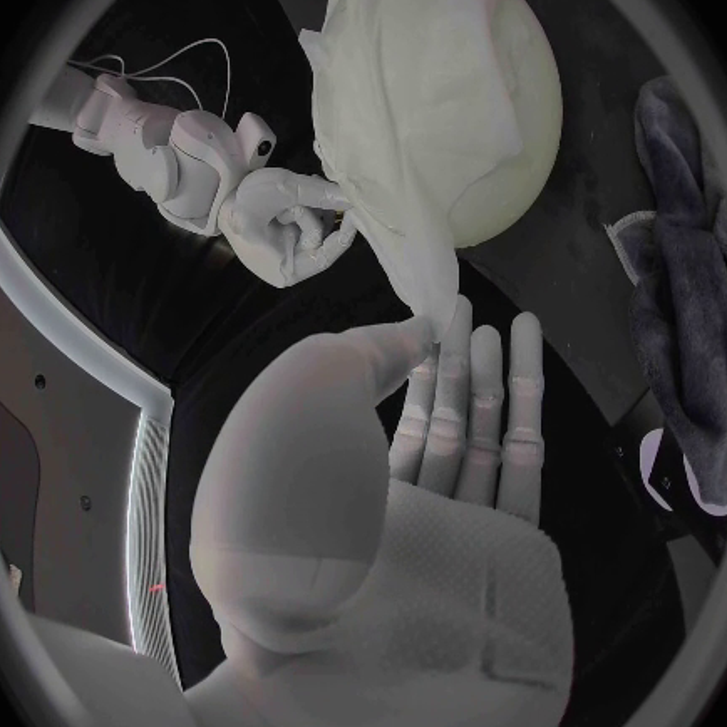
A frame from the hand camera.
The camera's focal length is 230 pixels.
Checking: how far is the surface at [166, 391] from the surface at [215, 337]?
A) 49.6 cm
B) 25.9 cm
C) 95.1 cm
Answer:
A
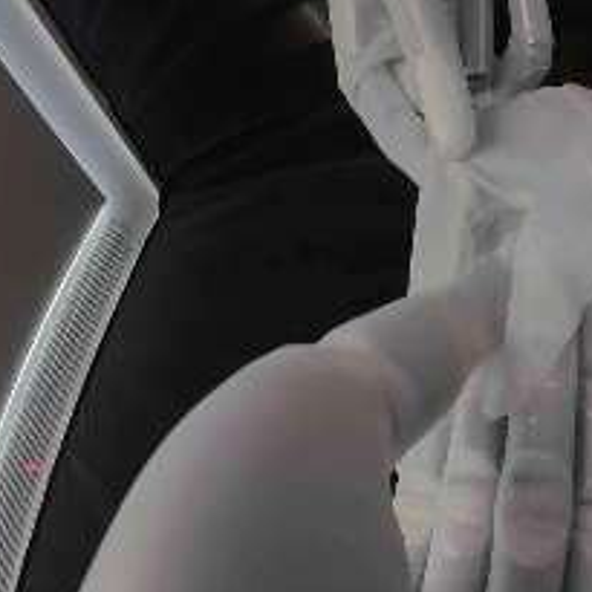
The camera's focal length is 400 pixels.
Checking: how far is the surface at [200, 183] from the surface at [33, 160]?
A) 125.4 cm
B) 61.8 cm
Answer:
B
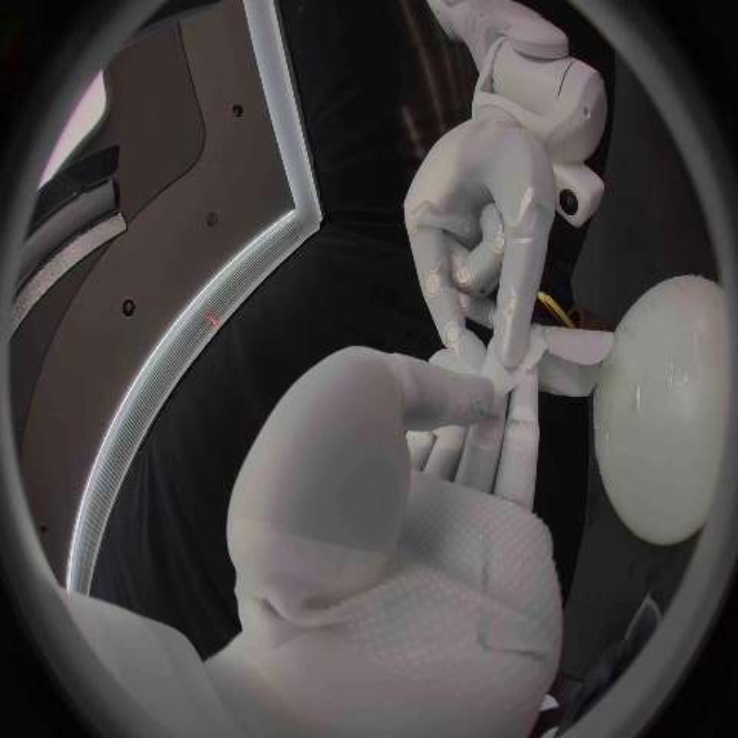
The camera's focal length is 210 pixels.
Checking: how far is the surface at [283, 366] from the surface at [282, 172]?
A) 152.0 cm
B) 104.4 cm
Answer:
B
